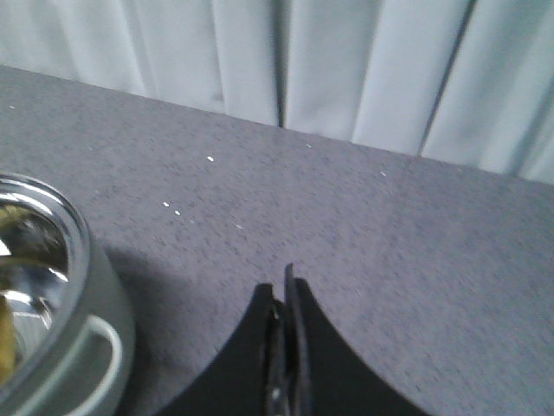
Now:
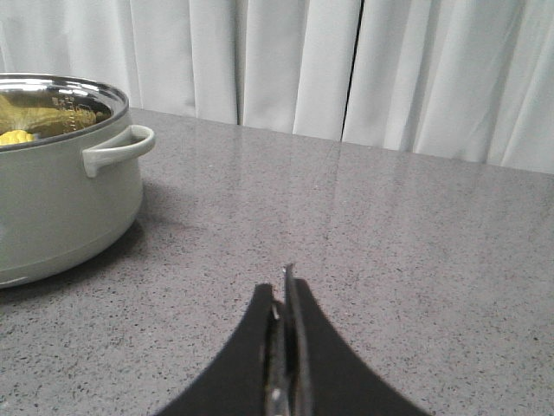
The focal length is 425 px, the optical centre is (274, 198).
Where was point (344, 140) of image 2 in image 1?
[425, 155]
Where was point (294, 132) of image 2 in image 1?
[354, 140]
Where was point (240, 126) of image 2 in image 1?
[281, 127]
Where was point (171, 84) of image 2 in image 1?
[192, 74]
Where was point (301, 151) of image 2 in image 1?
[365, 184]
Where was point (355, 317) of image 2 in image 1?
out of view
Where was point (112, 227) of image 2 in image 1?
out of view
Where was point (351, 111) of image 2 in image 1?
[438, 122]
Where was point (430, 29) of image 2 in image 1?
out of view
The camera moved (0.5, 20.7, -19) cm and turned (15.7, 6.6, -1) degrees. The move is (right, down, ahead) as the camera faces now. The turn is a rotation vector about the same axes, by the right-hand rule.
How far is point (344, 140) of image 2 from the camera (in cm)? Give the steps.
Same point in image 1: (425, 155)
Lens distortion: small
Corrected for the turn = (425, 155) rotated by (-15.7, -6.6, 1) degrees = (373, 274)
Parallax in y = 274 - 140 = 134 px
Pixels from centre = 274 - 198 = 76 px
Depth = (focal length * move down - pixels from centre * move ahead) / parallax = (425 * 20.7 - 76 * (-19)) / 134 = (8797.5 - (-1444)) / 134 = 10241.5 / 134 = 76.4 cm
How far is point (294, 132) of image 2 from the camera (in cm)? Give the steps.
Same point in image 1: (354, 140)
Lens distortion: small
Corrected for the turn = (354, 140) rotated by (-15.7, -6.6, 1) degrees = (304, 258)
Parallax in y = 258 - 132 = 126 px
Pixels from centre = 258 - 198 = 60 px
Depth = (focal length * move down - pixels from centre * move ahead) / parallax = (425 * 20.7 - 60 * (-19)) / 126 = (8797.5 - (-1140)) / 126 = 9937.5 / 126 = 78.9 cm
